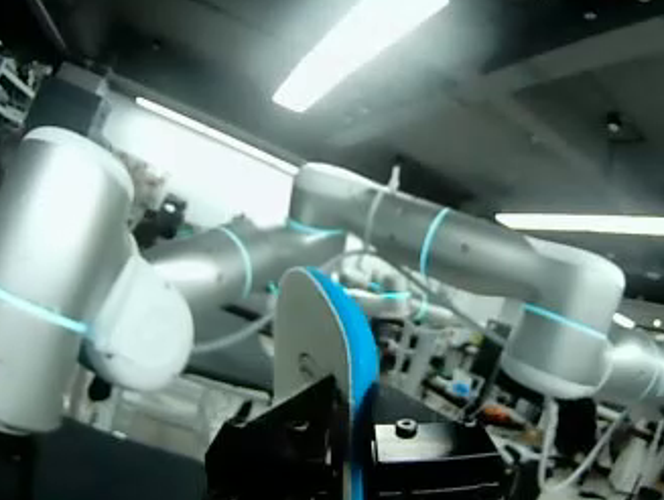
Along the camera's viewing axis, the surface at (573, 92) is 8.0 ft out.
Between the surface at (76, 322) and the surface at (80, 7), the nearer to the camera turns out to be the surface at (76, 322).
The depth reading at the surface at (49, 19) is 11.7 ft.
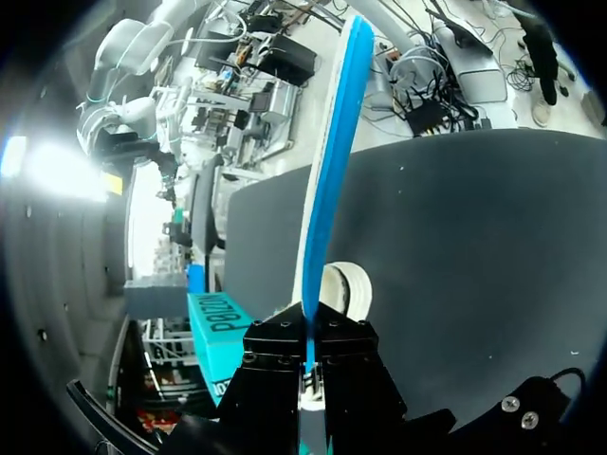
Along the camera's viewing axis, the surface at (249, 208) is 1.8 ft out.
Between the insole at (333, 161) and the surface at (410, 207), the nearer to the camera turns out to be the insole at (333, 161).
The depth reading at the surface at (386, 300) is 0.7 ft.
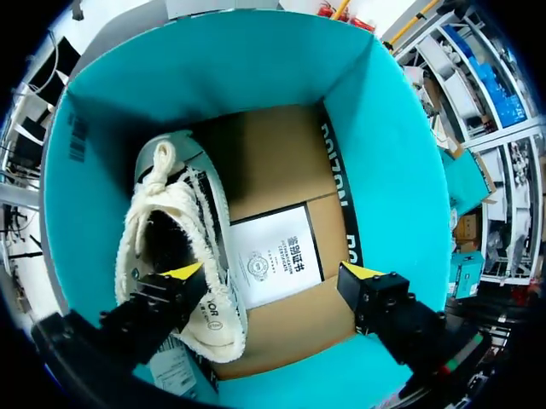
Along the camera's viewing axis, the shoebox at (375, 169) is 0.5 ft out.
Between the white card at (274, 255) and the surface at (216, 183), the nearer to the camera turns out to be the surface at (216, 183).
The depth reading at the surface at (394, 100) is 0.4 ft.
